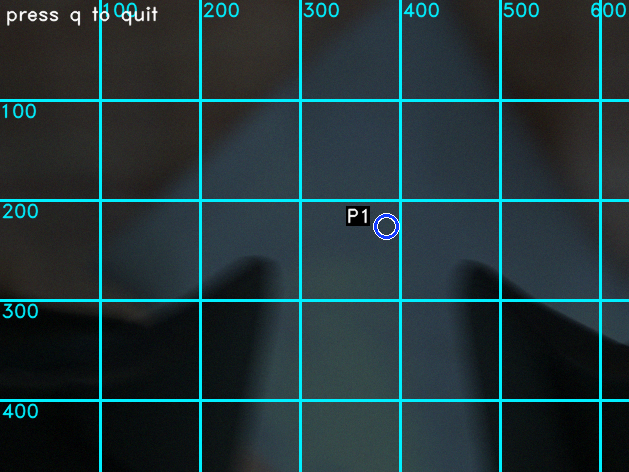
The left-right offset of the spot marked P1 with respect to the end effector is 12 millimetres right.
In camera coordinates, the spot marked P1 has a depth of 258 millimetres.
